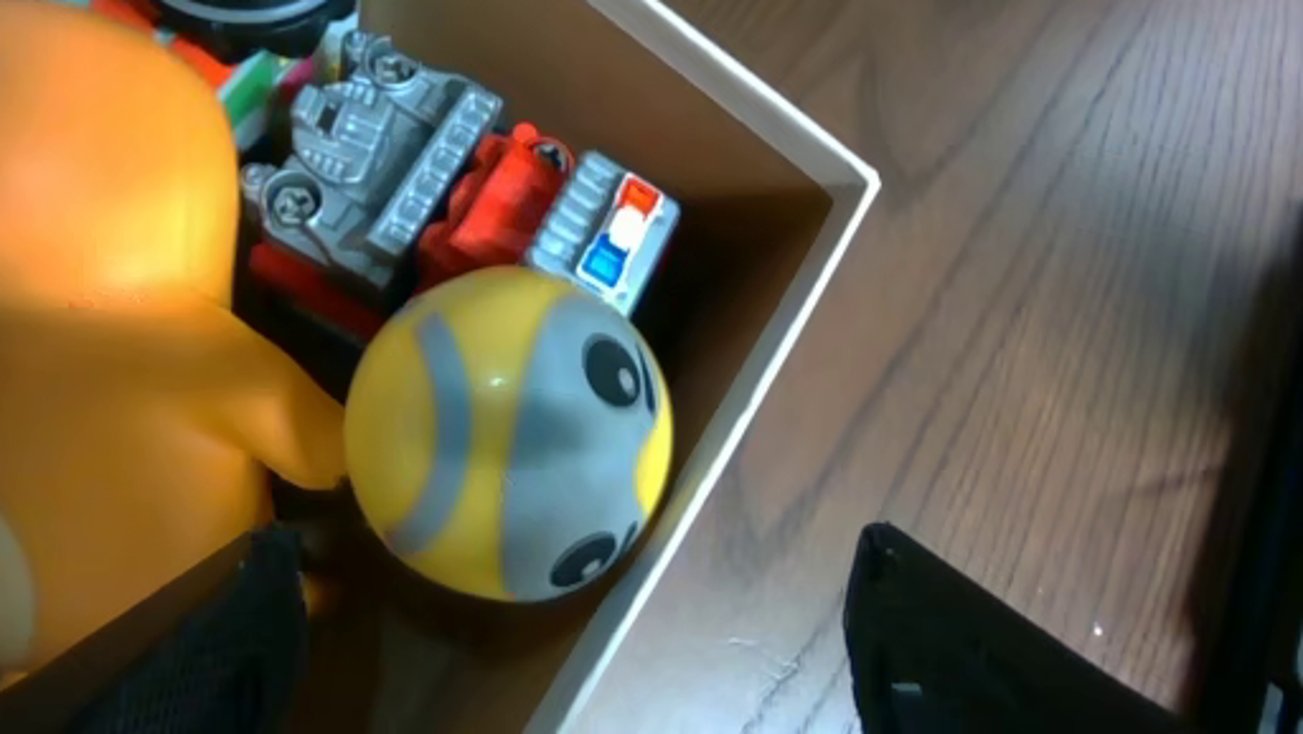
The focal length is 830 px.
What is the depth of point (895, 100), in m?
0.312
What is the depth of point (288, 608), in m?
0.094
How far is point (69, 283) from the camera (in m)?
0.148
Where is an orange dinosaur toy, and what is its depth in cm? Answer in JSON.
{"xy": [24, 151], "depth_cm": 14.2}
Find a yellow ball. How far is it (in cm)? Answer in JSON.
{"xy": [509, 400], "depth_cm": 13.0}
